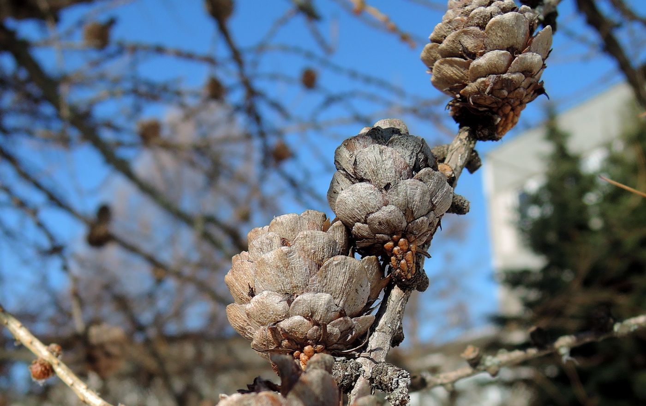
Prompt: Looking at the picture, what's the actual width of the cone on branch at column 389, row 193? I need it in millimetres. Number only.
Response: 19

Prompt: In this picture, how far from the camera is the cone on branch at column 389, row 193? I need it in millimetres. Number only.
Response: 116

